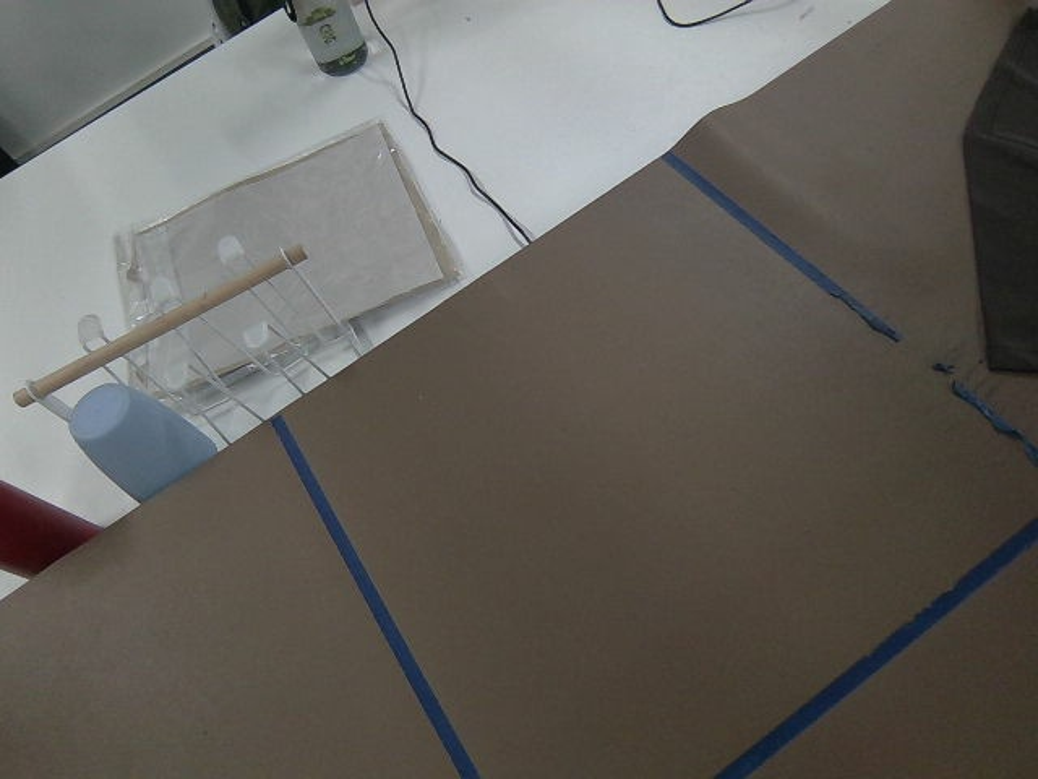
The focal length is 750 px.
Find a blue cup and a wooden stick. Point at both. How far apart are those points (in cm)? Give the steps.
Blue cup: at (135, 438), depth ≈ 57.4 cm
Wooden stick: at (185, 312), depth ≈ 60.1 cm
Gap in the image plane ≈ 10.3 cm
Depth gap = 60.1 − 57.4 = 2.7 cm
Distance = √(gap in the image plane² + depth gap²) = √(10.3² + 2.7²) = 10.6 cm
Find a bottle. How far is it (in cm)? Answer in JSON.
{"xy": [333, 44], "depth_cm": 94.7}
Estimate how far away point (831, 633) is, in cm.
45.3
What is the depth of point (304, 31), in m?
0.934
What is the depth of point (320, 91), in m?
0.964
